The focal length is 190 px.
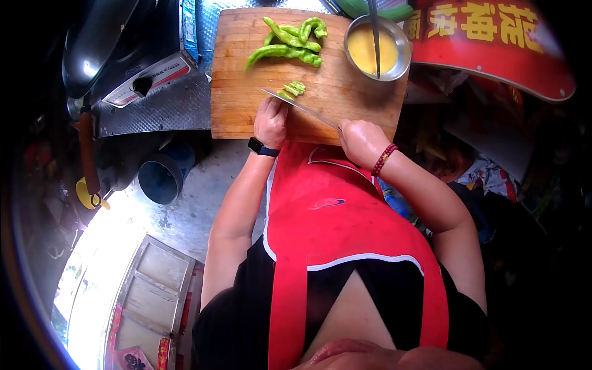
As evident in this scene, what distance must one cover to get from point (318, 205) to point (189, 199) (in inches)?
55.94

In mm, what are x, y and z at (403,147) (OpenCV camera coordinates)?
(864, -361, 1495)

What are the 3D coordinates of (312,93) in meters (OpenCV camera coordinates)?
(0.014, -0.213, 0.392)

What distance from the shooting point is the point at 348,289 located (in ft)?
0.590

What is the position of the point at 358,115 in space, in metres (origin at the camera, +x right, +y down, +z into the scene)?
(0.129, -0.179, 0.431)

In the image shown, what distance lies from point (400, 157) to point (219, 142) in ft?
3.842

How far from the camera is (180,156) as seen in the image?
39.39 inches

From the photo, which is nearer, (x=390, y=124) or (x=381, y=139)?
(x=381, y=139)

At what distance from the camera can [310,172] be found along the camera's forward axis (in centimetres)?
46.1

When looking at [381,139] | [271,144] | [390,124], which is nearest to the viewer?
[381,139]

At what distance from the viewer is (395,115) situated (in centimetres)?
43.4

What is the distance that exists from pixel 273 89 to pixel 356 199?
29.6 cm

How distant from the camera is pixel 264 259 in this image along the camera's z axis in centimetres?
21.3

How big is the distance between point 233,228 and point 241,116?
253 millimetres

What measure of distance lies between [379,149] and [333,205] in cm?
12.0

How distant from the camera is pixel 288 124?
0.432m

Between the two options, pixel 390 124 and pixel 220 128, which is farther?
pixel 390 124

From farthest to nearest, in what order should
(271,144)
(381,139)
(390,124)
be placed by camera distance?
(390,124) → (271,144) → (381,139)

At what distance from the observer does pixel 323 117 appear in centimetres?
42.6

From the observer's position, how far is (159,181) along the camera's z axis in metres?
0.933

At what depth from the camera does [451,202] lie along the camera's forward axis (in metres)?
0.255

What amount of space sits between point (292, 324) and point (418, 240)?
0.595 feet

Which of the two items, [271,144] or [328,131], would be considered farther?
[328,131]
